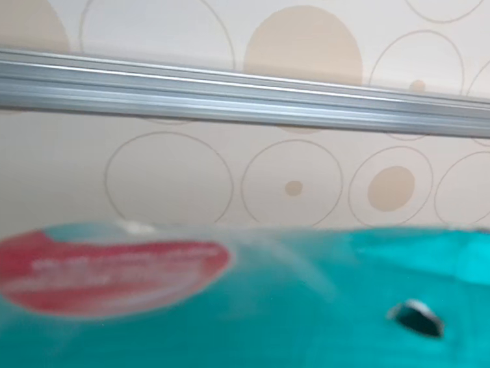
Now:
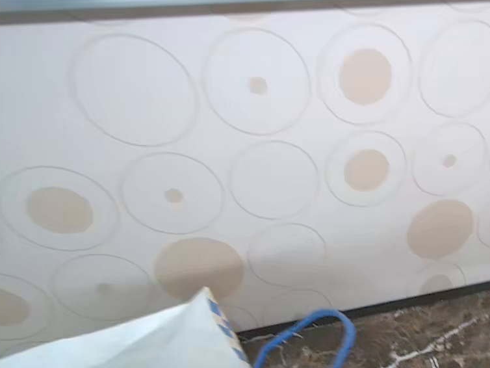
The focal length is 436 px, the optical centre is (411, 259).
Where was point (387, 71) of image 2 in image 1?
[411, 186]
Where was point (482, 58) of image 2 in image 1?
out of view
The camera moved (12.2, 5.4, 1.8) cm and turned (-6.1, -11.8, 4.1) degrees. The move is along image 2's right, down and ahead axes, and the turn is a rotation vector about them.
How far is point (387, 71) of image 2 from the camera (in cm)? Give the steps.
Match in image 1: (411, 186)
Lens distortion: small, but non-square pixels can throw off triangulation
Estimated depth ≈ 47.4 cm
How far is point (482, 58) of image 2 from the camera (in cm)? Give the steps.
Match in image 1: out of view, so can't triangulate
Estimated depth ≈ 49.5 cm
